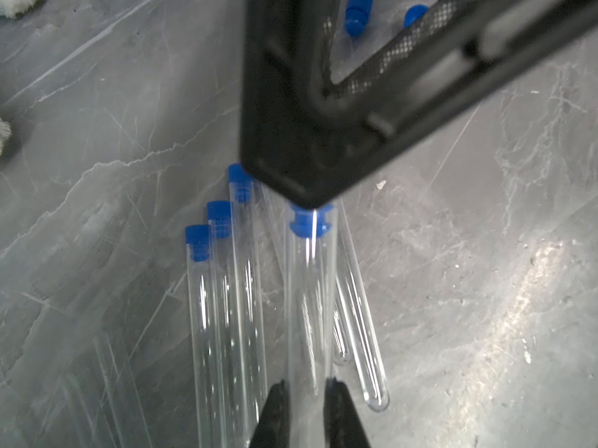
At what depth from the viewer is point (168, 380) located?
0.626ft

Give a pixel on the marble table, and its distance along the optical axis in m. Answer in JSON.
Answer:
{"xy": [550, 283], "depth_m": 0.149}

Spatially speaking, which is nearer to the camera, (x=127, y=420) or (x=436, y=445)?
(x=436, y=445)

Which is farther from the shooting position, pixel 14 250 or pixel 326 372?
pixel 14 250

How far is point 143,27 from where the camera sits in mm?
233

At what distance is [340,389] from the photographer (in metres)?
0.087

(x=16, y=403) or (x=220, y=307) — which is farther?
(x=16, y=403)

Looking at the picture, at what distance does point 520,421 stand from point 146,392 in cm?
21.3

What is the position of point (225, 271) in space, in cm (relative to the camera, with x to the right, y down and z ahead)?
(-4.5, 2.8, 19.2)

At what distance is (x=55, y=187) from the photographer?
0.756 ft

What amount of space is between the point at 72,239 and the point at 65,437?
0.120 meters

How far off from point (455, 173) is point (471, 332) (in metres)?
0.083

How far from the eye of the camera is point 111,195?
0.718 ft

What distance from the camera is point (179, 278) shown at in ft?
0.651

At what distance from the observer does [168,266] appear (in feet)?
0.661

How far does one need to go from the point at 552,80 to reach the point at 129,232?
27.6cm

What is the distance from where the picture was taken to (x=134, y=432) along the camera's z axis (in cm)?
19.1

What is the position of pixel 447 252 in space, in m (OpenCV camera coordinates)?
(0.084, 0.015, 0.163)

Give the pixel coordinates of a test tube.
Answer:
[309, 311]
